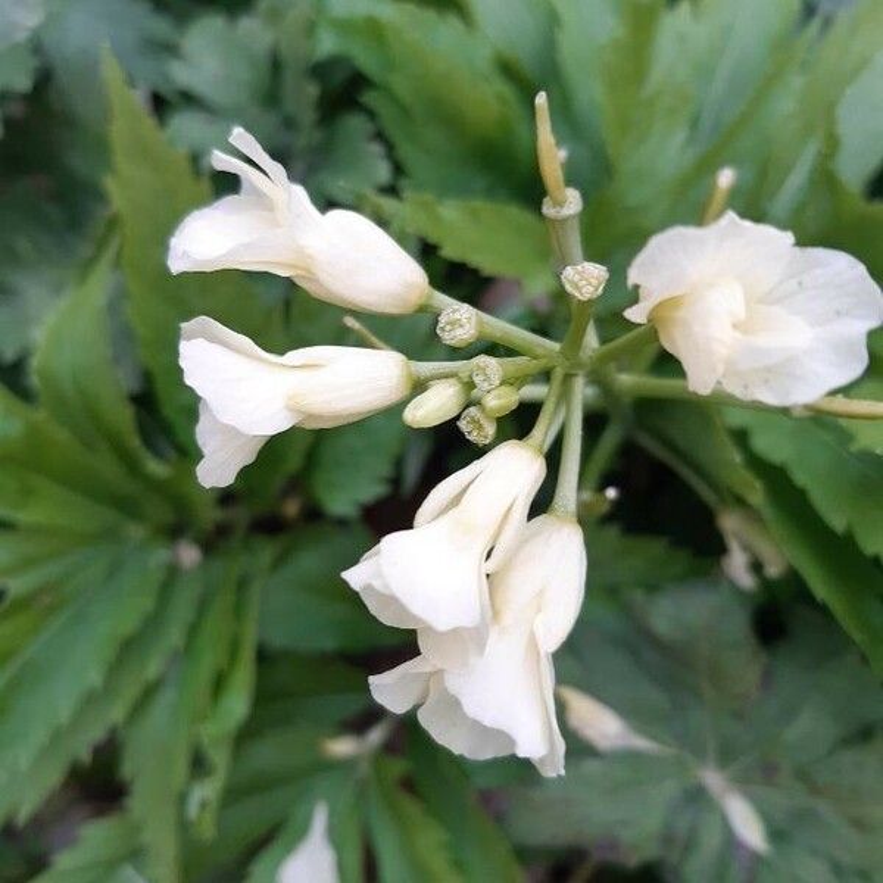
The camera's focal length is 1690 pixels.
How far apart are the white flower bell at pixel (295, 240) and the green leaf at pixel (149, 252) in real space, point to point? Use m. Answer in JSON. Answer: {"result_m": 0.048}
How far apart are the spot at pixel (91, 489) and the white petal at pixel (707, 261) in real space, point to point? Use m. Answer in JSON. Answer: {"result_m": 0.094}
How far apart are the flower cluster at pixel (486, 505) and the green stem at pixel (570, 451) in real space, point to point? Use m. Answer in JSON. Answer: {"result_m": 0.012}
